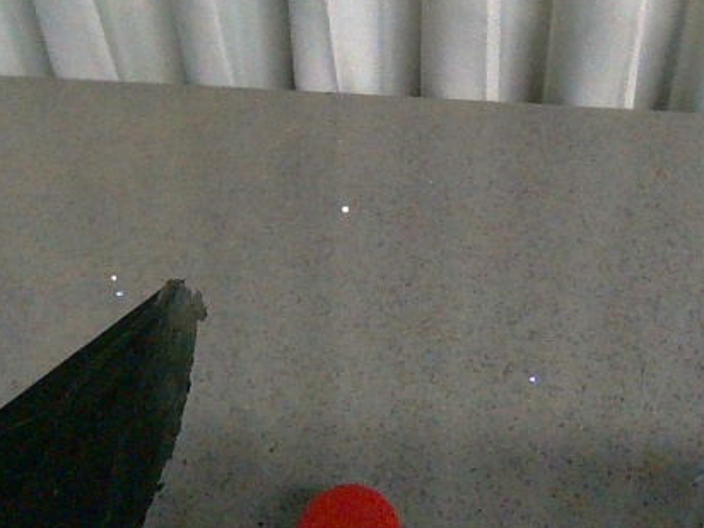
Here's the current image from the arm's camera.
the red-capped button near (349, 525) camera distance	243 mm
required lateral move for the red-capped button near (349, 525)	left
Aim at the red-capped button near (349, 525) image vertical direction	down
